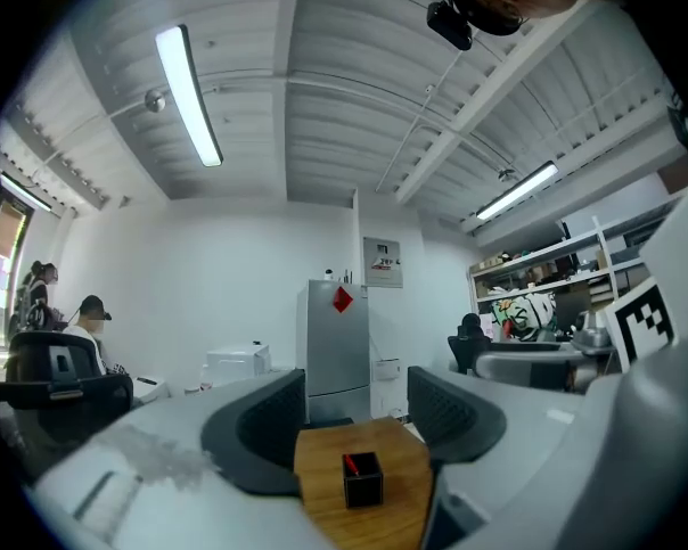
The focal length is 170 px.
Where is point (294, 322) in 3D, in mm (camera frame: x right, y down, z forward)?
(-506, 485, 1678)

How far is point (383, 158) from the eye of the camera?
5.418ft

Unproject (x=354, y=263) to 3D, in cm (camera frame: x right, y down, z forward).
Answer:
(12.2, -13.0, 193.9)

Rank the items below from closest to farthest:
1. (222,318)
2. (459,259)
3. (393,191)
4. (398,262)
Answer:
(222,318)
(398,262)
(393,191)
(459,259)

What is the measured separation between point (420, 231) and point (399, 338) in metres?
1.39

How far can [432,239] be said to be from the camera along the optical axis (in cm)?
240.5

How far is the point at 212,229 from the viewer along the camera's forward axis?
1724mm

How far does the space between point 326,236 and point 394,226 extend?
84.7 cm

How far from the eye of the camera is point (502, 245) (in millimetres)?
2494

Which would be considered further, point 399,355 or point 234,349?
point 399,355

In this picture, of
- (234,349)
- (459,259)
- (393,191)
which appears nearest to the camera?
(234,349)

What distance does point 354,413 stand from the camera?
1092 mm

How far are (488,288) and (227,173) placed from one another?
3.91m

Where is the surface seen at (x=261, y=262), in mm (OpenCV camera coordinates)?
(-890, -138, 1760)

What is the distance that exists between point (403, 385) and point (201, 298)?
2.33 meters

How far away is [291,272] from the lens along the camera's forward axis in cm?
180.4

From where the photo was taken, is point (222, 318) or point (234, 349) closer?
point (234, 349)

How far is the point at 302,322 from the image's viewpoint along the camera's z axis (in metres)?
1.31

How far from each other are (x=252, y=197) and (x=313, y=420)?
240.7 cm

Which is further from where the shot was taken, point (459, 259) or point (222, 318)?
point (459, 259)

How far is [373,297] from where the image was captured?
1.73 metres

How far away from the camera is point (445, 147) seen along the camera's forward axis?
1.23 meters

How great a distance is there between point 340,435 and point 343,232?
193.4 cm
